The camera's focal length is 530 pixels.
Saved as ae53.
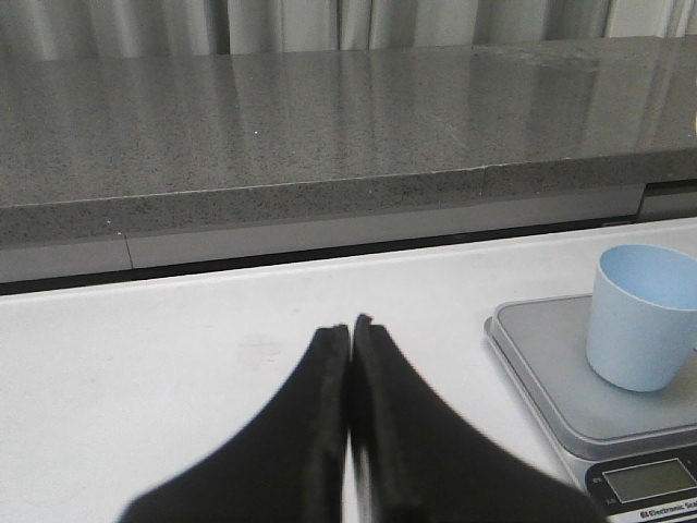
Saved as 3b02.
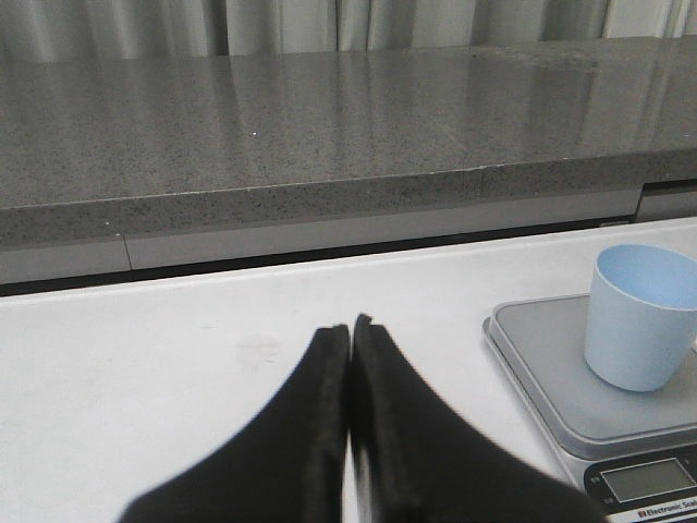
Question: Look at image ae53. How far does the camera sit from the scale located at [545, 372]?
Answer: 39.3 cm

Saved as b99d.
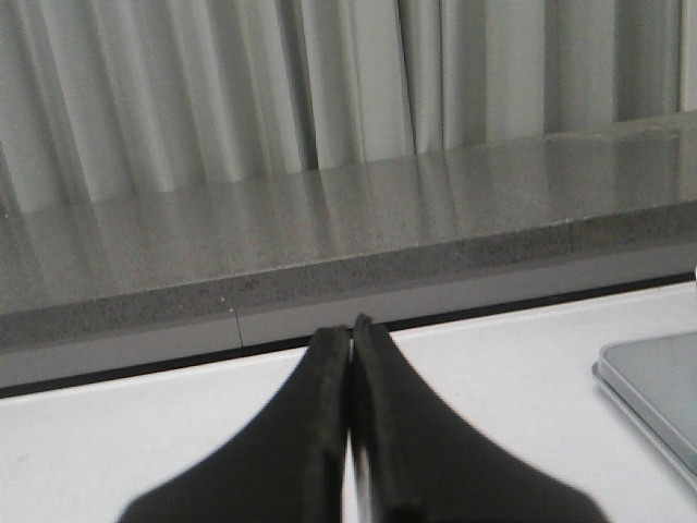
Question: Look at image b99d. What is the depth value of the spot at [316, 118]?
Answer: 113.0 cm

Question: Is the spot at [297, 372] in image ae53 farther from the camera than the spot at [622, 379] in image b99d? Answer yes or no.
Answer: no

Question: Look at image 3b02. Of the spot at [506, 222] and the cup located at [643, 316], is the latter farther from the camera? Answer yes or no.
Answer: no

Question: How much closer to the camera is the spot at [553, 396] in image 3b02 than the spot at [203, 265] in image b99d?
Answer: 23.8 cm

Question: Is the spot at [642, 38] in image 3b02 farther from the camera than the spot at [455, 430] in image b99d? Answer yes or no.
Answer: yes

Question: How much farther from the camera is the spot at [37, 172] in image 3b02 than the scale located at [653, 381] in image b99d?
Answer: 16.0 cm

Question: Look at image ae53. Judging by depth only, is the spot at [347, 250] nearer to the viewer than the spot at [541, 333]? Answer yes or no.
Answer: no

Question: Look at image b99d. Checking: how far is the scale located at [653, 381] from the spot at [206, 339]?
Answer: 43.0 cm

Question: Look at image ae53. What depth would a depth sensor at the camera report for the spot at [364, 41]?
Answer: 108.4 cm

